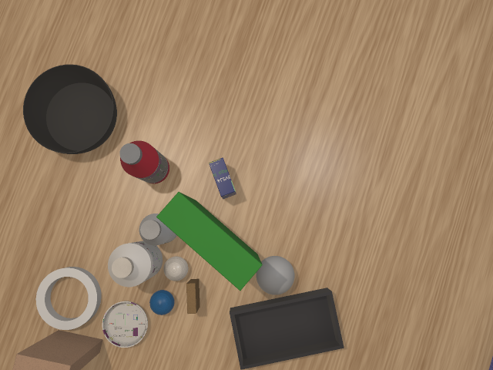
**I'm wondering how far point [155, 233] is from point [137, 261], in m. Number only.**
0.05

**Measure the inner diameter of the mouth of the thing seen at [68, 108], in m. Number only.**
0.15

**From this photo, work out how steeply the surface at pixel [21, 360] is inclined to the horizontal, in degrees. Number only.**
1

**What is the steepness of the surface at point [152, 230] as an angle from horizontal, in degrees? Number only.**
0

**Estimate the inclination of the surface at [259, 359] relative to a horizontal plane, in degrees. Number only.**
87

